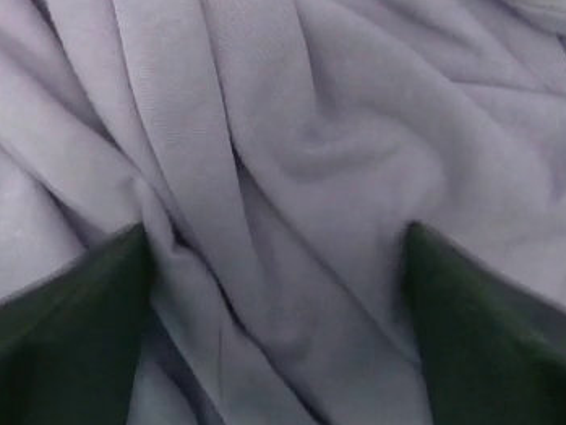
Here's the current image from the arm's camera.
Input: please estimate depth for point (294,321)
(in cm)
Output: Around 14.4 centimetres
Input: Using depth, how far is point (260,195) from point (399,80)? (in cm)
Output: Around 3.9 centimetres
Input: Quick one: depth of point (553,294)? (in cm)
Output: Around 14.7 centimetres
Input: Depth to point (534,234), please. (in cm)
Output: Around 14.3 centimetres
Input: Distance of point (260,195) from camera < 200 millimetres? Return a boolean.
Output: True
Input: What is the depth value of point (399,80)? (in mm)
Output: Around 132 millimetres
